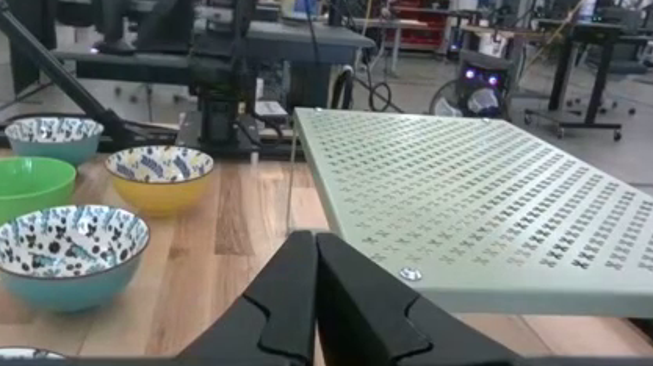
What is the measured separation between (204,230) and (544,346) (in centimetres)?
32.7

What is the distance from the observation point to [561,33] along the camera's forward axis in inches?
157.80

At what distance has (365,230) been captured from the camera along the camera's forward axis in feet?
0.863

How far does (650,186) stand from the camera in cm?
345.4

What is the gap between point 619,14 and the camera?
14.105ft

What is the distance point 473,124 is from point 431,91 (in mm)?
3515

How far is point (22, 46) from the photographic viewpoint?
2.133 feet

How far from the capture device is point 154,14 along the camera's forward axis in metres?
0.463

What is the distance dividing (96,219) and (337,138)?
21.9 centimetres

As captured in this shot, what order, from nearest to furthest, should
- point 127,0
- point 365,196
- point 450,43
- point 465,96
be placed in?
point 365,196, point 127,0, point 465,96, point 450,43

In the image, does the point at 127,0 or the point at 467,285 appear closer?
the point at 467,285

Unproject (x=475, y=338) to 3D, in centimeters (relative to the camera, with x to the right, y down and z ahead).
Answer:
(1.8, 1.9, 6.6)

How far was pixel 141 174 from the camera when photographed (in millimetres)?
594

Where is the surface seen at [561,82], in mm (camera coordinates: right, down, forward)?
(1933, -845, 4452)

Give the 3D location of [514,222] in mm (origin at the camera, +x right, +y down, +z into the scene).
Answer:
(101, 21, 291)

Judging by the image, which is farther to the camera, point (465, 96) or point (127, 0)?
point (465, 96)

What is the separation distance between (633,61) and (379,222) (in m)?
5.198

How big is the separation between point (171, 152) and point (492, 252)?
45.3cm

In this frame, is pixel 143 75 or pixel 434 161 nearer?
pixel 434 161

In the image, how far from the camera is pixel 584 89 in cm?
479.6

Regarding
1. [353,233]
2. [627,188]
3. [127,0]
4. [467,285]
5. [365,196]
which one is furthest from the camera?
[127,0]

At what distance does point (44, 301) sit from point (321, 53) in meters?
0.993

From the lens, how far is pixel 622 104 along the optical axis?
17.106 ft
